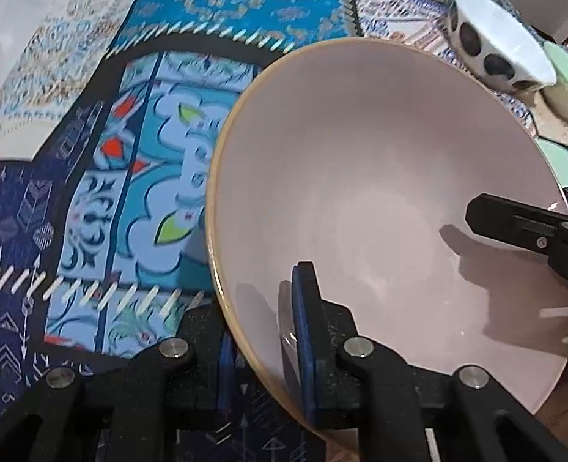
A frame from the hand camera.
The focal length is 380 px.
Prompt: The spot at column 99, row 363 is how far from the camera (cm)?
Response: Around 14.5 centimetres.

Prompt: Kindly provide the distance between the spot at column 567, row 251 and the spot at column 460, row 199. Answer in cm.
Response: About 6.4 centimetres apart.

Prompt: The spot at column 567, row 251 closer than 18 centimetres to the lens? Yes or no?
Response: yes

